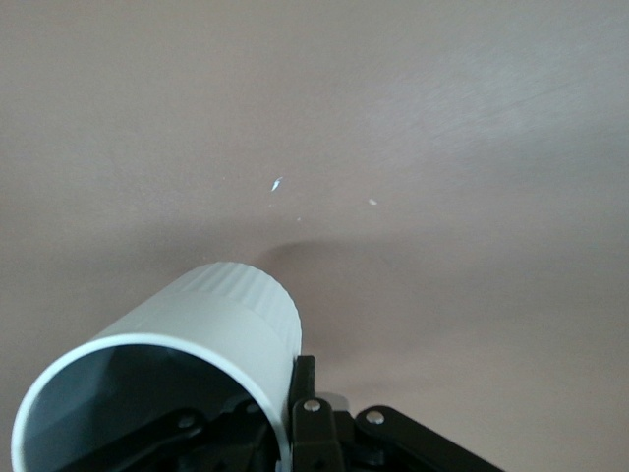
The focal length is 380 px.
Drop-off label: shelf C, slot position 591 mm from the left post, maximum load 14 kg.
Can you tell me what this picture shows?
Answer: A black gripper is holding a white cylindrical object with a ribbed band, against a plain brownish-beige surface.
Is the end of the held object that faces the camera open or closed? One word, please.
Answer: Open
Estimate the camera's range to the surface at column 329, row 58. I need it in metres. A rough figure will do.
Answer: 0.23
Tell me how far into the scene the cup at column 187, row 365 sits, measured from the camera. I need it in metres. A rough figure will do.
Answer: 0.20
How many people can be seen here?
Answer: None at all
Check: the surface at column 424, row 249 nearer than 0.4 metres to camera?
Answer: yes
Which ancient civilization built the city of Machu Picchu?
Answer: Machu Picchu was built by the Inca.
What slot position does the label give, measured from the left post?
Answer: 591 mm
